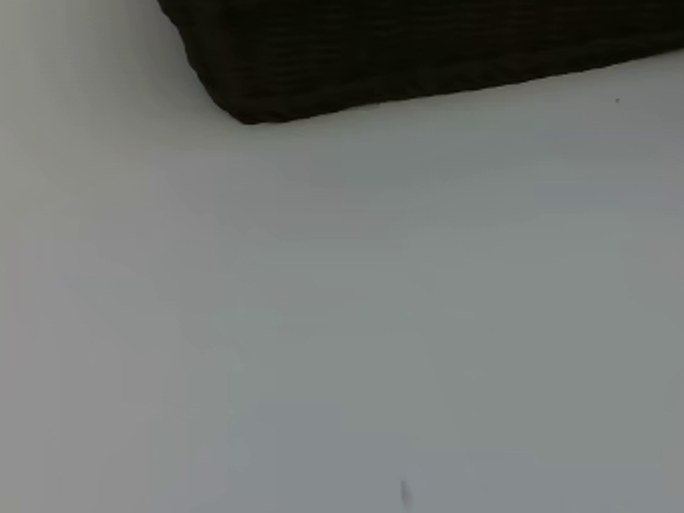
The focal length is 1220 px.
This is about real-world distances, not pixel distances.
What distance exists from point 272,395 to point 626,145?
0.19 m

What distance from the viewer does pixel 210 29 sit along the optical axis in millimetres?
485

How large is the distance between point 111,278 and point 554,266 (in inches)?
6.88

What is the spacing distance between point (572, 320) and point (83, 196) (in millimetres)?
208

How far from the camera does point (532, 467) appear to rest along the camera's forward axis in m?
0.42

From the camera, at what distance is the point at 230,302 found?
0.48 metres

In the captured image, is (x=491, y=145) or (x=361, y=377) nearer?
(x=361, y=377)

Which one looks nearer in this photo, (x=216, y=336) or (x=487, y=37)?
(x=216, y=336)

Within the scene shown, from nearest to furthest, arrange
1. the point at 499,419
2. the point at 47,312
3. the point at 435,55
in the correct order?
the point at 499,419 → the point at 47,312 → the point at 435,55

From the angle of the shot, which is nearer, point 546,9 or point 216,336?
point 216,336

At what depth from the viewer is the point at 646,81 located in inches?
21.65

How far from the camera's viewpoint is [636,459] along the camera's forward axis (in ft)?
1.39

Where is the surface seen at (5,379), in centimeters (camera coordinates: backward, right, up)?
(-45.8, -12.4, -4.6)

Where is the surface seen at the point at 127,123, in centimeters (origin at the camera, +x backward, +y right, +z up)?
(-54.3, -9.2, 5.7)

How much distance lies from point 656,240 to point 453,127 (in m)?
0.10

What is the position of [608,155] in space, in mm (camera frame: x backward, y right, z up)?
(-521, 114, 43)

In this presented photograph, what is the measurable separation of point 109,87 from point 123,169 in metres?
0.05

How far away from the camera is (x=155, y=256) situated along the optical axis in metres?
0.49

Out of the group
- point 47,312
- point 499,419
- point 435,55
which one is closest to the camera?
point 499,419

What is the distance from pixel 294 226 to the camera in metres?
0.50

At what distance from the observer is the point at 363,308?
0.47m

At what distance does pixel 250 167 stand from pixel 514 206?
0.11 m

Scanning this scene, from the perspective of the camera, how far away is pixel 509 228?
0.50 meters
